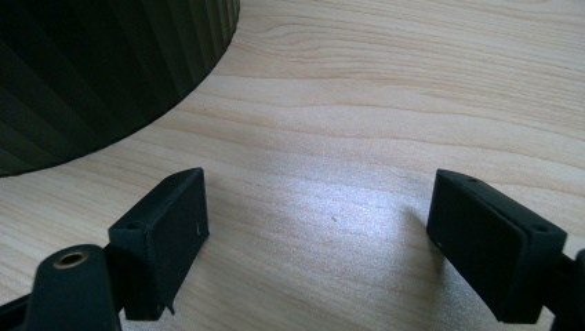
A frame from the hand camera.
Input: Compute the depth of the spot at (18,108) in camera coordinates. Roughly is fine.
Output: 84 mm
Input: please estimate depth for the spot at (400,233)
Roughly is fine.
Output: 102 mm
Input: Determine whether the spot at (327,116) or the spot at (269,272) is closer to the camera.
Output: the spot at (269,272)
